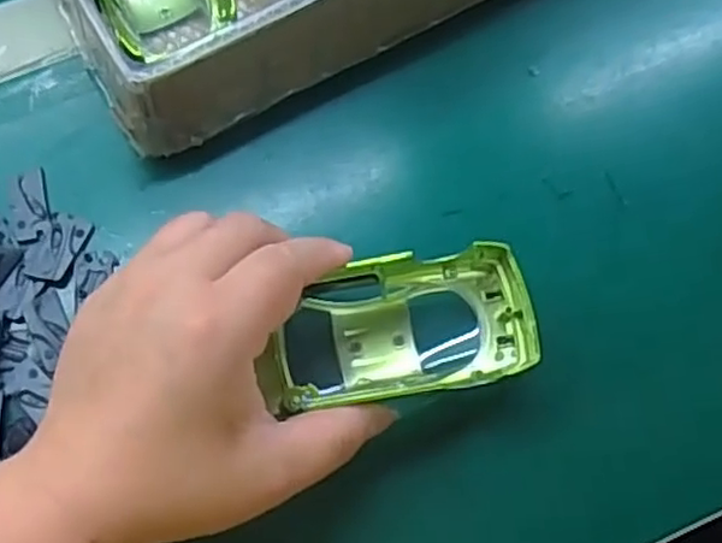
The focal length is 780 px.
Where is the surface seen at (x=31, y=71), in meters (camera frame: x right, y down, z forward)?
(-0.158, -0.096, 0.356)

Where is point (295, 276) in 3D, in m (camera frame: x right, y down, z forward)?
(-0.023, 0.002, 0.273)

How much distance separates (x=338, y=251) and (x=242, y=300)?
0.053 meters

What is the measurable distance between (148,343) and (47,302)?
9.5 centimetres

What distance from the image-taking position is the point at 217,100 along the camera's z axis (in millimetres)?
333

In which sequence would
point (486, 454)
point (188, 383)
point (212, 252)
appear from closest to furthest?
point (188, 383)
point (212, 252)
point (486, 454)

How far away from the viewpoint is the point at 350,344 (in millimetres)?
329

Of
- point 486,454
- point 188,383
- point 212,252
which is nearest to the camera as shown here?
point 188,383

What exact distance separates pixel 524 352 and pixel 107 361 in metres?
0.159

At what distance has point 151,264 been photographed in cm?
27.1

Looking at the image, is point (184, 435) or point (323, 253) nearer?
point (184, 435)

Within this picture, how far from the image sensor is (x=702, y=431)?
358 mm

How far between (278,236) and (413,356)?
0.267 ft

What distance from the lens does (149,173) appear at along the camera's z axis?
0.346 meters

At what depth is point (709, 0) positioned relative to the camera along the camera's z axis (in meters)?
0.416

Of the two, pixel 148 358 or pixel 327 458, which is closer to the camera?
pixel 148 358

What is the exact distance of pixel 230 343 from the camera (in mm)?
251

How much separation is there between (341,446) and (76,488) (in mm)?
94

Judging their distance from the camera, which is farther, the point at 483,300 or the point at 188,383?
the point at 483,300

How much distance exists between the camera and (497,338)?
323 millimetres

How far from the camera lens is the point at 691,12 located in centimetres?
41.6

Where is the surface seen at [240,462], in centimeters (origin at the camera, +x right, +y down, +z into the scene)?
(-4.0, 6.3, 25.5)

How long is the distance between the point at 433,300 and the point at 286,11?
0.445 feet
